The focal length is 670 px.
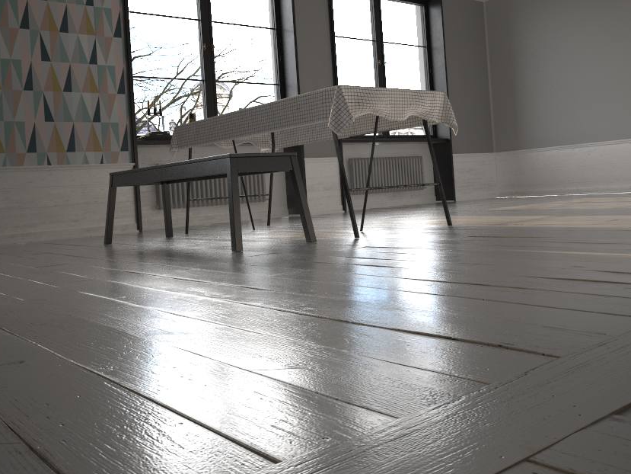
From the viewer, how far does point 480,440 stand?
26.7 inches

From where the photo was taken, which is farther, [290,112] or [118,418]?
[290,112]

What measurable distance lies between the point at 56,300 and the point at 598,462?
1641 mm

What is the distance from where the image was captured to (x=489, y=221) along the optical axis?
4020mm

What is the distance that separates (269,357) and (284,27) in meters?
6.32

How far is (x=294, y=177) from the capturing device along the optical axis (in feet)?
11.1

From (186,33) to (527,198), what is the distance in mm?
35635

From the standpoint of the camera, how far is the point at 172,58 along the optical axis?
39.3m

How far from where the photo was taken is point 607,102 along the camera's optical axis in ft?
24.7

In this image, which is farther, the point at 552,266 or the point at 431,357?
the point at 552,266

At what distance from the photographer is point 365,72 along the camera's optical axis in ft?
159

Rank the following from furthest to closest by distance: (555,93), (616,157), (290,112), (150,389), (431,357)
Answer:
(555,93), (616,157), (290,112), (431,357), (150,389)

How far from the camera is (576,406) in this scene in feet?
2.45

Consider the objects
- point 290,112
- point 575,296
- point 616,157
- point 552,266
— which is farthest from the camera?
point 616,157

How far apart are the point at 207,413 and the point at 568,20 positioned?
8131mm

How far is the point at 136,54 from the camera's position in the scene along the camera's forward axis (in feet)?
125

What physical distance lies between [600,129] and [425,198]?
221cm

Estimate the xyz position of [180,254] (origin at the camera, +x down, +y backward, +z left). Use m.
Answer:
(0.08, -3.19, 0.63)

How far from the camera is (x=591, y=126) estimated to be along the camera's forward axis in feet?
25.3

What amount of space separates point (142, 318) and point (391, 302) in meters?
0.56

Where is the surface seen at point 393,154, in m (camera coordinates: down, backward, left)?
(-1.01, -8.12, -0.95)

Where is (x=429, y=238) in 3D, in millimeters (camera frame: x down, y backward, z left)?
(5, -3141, -534)

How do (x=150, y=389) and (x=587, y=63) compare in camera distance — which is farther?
(x=587, y=63)
